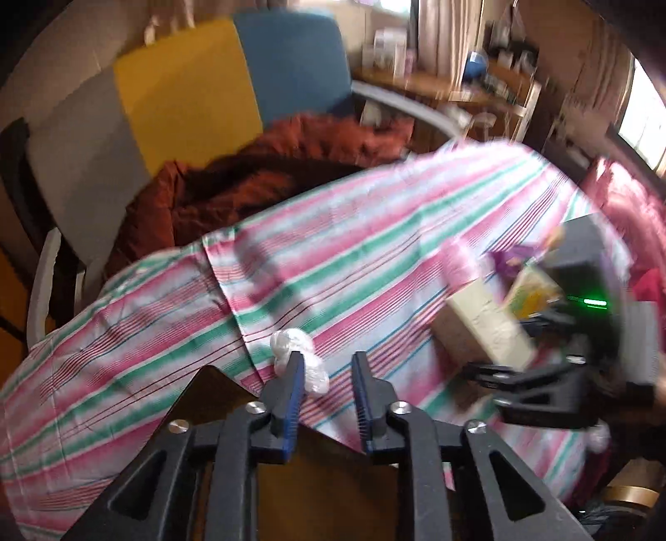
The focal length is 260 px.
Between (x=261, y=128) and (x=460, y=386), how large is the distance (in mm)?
818

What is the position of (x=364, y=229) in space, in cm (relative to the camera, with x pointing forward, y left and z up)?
(29.7, -4.4, 7.4)

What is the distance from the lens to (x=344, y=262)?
27.0cm

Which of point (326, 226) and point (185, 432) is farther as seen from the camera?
point (326, 226)

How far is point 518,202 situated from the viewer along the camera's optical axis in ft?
1.126

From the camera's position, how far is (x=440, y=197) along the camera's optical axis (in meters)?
0.334

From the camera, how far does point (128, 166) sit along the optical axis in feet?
1.624

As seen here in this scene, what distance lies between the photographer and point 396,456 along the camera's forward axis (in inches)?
2.64

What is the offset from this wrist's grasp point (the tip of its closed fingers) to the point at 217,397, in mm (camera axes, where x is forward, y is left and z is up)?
(36, 81, -44)

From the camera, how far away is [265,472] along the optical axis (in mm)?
164

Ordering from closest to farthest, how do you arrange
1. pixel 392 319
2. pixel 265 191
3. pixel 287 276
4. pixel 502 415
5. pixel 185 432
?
pixel 185 432 → pixel 502 415 → pixel 392 319 → pixel 287 276 → pixel 265 191

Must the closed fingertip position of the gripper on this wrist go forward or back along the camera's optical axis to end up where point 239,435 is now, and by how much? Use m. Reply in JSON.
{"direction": "back", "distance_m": 0.066}

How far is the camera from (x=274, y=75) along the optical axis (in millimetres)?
558

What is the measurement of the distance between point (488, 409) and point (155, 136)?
878 mm

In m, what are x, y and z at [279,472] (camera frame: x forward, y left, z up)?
(0.164, 0.038, -0.144)

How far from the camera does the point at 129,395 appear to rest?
7.59 inches

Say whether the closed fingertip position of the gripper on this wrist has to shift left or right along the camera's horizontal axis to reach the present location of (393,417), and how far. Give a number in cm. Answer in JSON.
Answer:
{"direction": "right", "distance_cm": 2.2}

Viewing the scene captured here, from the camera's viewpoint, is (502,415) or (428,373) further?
(428,373)

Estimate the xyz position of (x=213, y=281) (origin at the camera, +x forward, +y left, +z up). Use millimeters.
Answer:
(259, 123, 10)

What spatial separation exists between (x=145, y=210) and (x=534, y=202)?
69.0 cm

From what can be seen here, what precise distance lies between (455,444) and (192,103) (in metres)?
0.827

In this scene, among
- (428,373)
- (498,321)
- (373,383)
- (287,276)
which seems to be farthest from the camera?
(287,276)

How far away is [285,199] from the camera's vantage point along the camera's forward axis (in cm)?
39.4

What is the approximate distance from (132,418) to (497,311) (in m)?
0.363

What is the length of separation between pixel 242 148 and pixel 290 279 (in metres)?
0.292

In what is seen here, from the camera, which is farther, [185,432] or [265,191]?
[265,191]

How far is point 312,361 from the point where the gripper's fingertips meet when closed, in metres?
0.072
